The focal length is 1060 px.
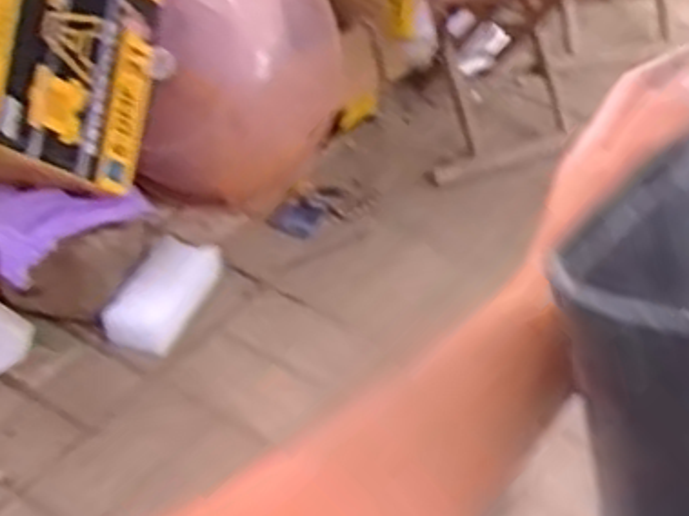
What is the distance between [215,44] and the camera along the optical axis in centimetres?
136.1

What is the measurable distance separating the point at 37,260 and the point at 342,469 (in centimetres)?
95.6

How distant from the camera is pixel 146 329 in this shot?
50.45 inches

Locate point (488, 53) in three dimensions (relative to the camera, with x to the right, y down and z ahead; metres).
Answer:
(0.223, -0.317, 1.609)

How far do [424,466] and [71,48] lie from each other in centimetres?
93.9

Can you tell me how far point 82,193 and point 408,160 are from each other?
0.488m

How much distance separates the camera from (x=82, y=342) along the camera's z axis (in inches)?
50.50

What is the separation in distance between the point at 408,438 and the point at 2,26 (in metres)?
0.887

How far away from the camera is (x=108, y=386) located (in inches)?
49.30

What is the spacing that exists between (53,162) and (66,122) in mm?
47

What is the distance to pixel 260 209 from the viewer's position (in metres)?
1.463

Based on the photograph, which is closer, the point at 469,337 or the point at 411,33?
the point at 469,337

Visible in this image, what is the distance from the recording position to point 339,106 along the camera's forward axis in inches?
57.80

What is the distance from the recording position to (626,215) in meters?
0.342

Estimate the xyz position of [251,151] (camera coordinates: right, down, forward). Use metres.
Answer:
(-0.122, -0.144, 1.422)

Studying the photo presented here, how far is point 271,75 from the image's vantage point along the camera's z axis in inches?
55.13

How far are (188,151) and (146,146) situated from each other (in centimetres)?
5.9

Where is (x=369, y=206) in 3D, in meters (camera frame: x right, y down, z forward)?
(0.037, -0.073, 1.459)

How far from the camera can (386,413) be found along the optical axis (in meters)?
0.376
